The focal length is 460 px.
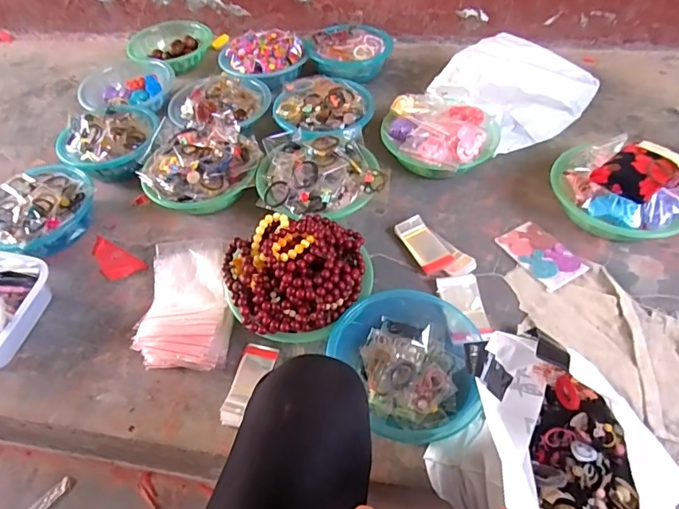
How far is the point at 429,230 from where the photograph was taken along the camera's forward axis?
88.0 cm

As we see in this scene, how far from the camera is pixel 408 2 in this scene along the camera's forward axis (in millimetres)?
1294

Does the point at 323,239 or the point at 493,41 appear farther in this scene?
the point at 493,41

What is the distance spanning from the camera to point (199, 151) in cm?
91.0

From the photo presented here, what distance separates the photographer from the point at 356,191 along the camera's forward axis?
2.912ft

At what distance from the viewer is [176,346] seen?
0.705 meters

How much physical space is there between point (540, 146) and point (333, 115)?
1.555 ft

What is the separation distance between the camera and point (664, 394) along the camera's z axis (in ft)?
2.294

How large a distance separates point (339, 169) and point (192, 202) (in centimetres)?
29.4

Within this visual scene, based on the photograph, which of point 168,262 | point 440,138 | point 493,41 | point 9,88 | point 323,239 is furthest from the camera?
point 9,88

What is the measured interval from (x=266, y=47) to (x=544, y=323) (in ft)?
3.050

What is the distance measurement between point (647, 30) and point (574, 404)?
1.208 metres

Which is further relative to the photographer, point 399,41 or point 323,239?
point 399,41

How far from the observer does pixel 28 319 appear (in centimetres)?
76.0

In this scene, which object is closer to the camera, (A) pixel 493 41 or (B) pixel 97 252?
(B) pixel 97 252

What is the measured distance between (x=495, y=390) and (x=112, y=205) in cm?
84.6

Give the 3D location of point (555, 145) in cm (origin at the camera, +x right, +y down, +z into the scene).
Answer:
(48.5, -24.7, 107.2)

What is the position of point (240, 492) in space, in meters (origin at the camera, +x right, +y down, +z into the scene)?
(-0.094, 0.224, 0.432)

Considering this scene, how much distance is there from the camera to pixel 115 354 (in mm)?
752

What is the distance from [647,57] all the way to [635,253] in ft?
2.346

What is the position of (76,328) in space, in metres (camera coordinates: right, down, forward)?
(-0.470, 0.132, 0.803)

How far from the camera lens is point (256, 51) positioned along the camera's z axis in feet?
3.863

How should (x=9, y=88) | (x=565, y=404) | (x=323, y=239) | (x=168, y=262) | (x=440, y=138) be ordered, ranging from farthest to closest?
1. (x=9, y=88)
2. (x=440, y=138)
3. (x=168, y=262)
4. (x=323, y=239)
5. (x=565, y=404)
